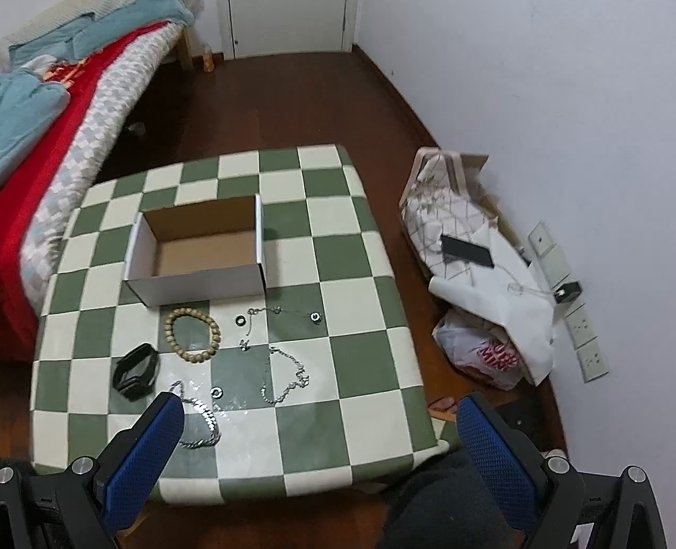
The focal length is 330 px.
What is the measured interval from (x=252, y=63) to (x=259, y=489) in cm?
231.4

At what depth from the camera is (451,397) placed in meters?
0.768

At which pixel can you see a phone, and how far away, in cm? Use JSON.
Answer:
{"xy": [468, 252], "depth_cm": 79.0}

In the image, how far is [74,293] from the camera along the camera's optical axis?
0.387 meters

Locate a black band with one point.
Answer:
(135,371)

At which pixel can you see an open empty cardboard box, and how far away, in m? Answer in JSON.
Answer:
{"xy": [200, 254], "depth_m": 0.441}

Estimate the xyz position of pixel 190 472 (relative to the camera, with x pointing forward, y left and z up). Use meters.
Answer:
(0.286, 0.163, -0.219)

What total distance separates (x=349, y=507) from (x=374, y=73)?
7.008 feet

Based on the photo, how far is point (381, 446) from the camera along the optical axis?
0.326 m

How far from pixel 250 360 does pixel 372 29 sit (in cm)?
211.1

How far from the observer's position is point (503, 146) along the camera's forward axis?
86.1 cm

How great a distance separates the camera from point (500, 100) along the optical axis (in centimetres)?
81.4

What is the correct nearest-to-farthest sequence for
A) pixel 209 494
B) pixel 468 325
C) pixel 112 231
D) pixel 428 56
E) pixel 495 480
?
pixel 495 480 < pixel 209 494 < pixel 112 231 < pixel 468 325 < pixel 428 56

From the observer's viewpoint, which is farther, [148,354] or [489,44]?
[489,44]

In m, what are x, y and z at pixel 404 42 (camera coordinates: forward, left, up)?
(1.304, -0.344, 1.168)

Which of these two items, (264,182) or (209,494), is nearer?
(209,494)

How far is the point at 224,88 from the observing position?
1.591m

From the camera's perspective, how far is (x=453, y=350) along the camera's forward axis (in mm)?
781

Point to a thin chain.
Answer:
[264,312]

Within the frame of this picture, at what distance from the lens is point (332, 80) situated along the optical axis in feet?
5.567

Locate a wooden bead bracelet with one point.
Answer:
(191,334)

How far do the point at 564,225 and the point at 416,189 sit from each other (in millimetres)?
410
